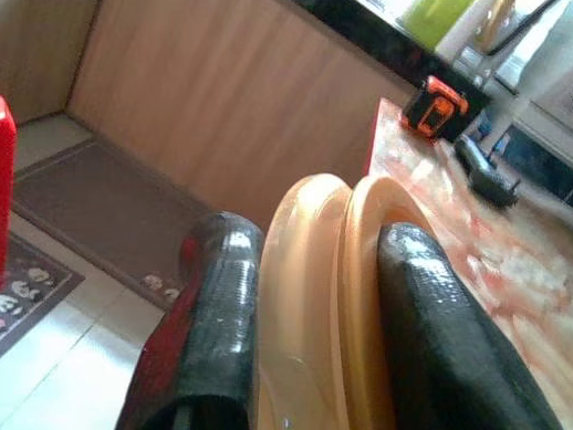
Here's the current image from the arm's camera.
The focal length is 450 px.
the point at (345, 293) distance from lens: 7cm
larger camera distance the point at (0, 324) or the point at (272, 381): the point at (0, 324)
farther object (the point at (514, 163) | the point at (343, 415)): the point at (514, 163)
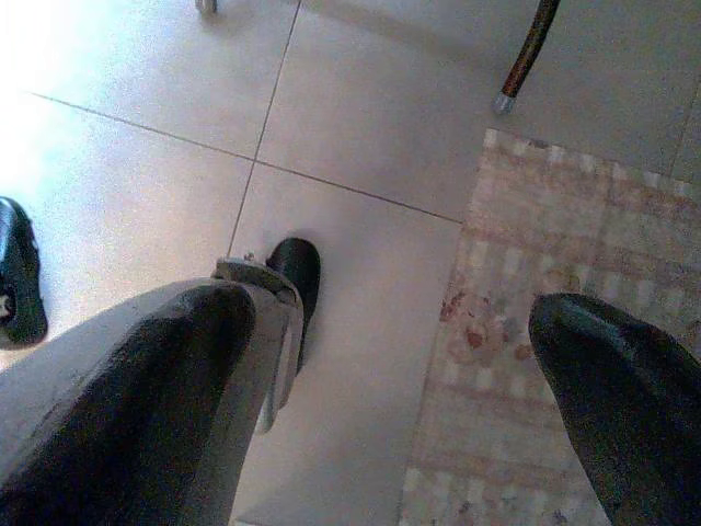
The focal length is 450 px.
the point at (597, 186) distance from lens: 64cm
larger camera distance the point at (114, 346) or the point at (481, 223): the point at (481, 223)
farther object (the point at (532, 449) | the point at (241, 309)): the point at (532, 449)
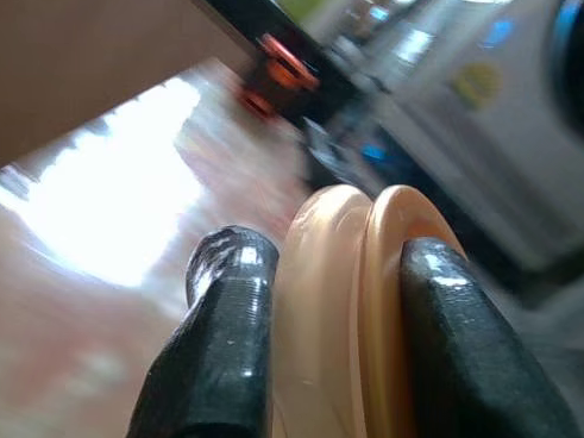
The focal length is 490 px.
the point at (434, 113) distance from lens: 86cm
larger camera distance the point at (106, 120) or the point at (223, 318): the point at (106, 120)
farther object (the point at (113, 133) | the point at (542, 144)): the point at (542, 144)
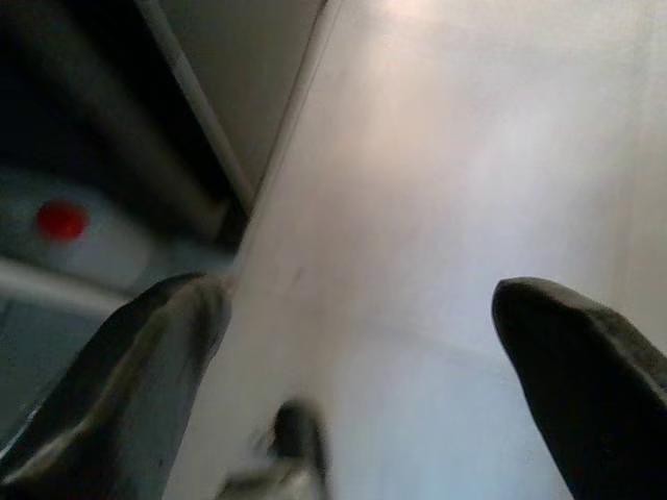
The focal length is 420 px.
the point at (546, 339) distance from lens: 8cm
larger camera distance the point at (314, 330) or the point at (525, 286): the point at (314, 330)
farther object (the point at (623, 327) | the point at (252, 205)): the point at (252, 205)
